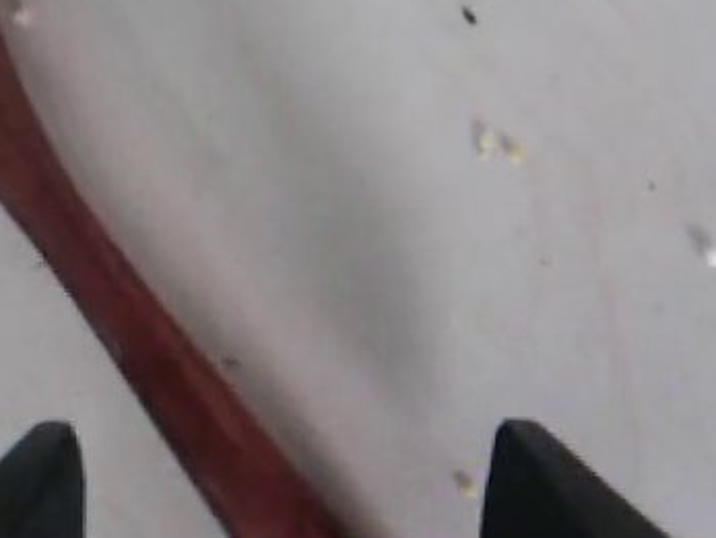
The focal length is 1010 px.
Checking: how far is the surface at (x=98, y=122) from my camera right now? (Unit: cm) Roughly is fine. Around 13 centimetres.
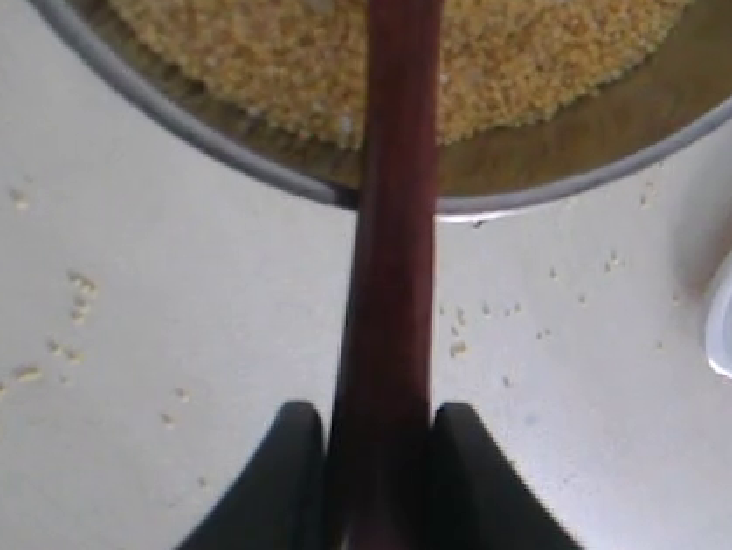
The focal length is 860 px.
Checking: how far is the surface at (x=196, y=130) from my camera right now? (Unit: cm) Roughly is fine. Around 9 centimetres.
